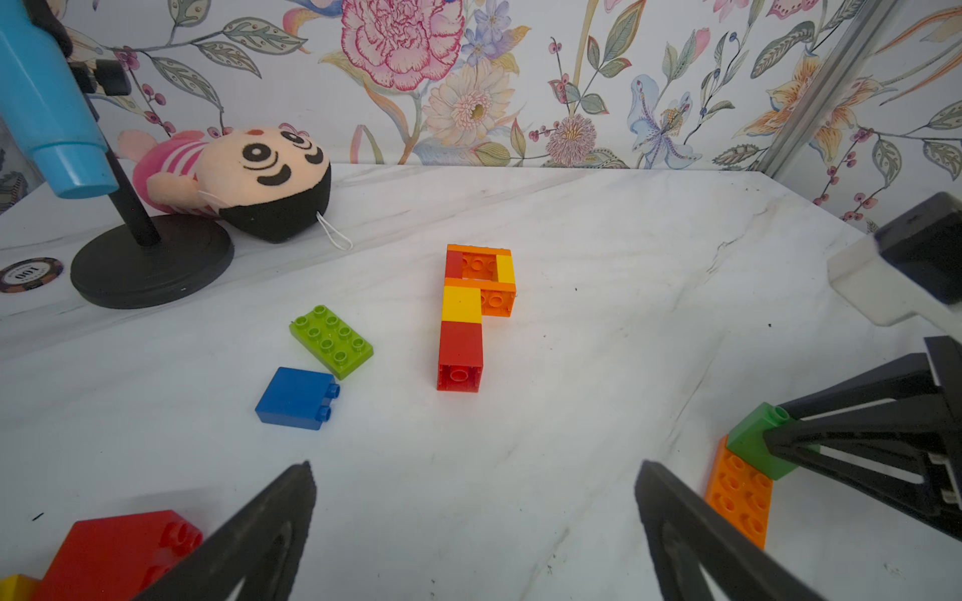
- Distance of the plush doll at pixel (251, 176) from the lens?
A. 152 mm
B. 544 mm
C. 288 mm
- C
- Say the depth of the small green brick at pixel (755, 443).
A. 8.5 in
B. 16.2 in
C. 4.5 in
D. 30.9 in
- A
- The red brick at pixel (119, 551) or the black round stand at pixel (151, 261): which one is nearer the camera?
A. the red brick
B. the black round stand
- A
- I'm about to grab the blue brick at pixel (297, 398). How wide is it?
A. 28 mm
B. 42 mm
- B
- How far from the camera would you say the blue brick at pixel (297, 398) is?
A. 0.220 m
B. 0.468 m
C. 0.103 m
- A
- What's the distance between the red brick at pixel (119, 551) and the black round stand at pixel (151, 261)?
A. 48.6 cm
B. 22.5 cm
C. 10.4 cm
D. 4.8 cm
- B
